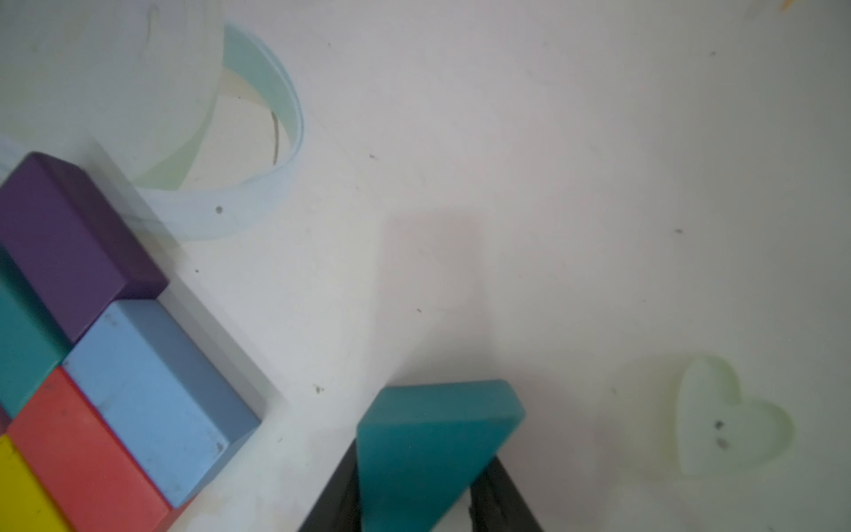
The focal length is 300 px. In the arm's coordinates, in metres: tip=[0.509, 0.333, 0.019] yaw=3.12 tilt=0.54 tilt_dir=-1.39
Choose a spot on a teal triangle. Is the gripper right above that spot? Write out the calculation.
Teal triangle: pixel (432, 433)
Spot straight below the gripper: (419, 448)
Gap right in the image ≈ 0.006 m
Gap up in the image ≈ 0.014 m
Image right, in the arm's axes = (cos(yaw), sin(yaw)) = (cos(3.12), sin(3.12)) = (-1.000, 0.022)
Image up, in the arm's axes = (-sin(yaw), cos(yaw)) = (-0.022, -1.000)
Move = gap right · image right + gap up · image up = 0.006 · (-1.000, 0.022) + 0.014 · (-0.022, -1.000) = (-0.006, -0.014) m
New position = tip + move = (0.509, 0.333) + (-0.006, -0.014) = (0.503, 0.319) m
Distance to move = √((-0.006)² + (-0.014)²) = 0.015 m
Lined up (within 0.02 m)? 0.015 < 0.02, so yes
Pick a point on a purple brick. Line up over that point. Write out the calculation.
Purple brick: pixel (84, 263)
Spot straight below the gripper: (419, 448)
Gap right in the image ≈ -0.112 m
Gap up in the image ≈ 0.055 m
Image right, in the arm's axes = (cos(yaw), sin(yaw)) = (cos(3.12), sin(3.12)) = (-1.000, 0.022)
Image up, in the arm's axes = (-sin(yaw), cos(yaw)) = (-0.022, -1.000)
Move = gap right · image right + gap up · image up = -0.112 · (-1.000, 0.022) + 0.055 · (-0.022, -1.000) = (0.111, -0.057) m
New position = tip + move = (0.509, 0.333) + (0.111, -0.057) = (0.620, 0.276) m
Distance to move = √(0.111² + (-0.057)²) = 0.125 m
Lined up before moving (within 0.02 m)? 0.125 ≥ 0.02, so no
